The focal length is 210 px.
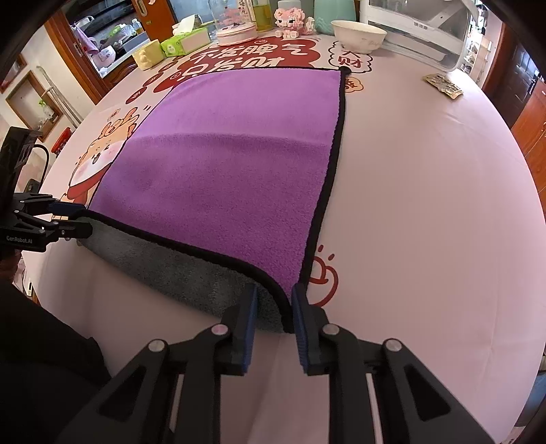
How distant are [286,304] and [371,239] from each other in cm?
8.1

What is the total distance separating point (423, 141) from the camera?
0.571 ft

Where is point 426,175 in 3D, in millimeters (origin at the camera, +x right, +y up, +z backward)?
(151, 59, -159)

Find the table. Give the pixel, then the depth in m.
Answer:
[427,205], 0.149 m

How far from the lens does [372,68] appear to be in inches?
9.54

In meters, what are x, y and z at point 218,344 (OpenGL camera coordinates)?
(-0.019, -0.039, -0.064)

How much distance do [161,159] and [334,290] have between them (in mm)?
220

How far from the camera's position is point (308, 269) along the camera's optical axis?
14.1 cm

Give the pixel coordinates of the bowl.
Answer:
(358, 34)

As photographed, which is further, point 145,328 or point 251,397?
point 145,328

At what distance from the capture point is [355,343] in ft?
0.200

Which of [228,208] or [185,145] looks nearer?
[228,208]

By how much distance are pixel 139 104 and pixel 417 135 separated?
0.469m

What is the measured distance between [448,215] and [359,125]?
0.431 feet

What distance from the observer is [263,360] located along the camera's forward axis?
125 mm

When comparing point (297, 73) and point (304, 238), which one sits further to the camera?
point (297, 73)

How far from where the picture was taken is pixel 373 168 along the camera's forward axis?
0.168 metres

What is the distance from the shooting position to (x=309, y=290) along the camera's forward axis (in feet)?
0.458

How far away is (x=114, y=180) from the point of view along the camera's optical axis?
20.7 cm
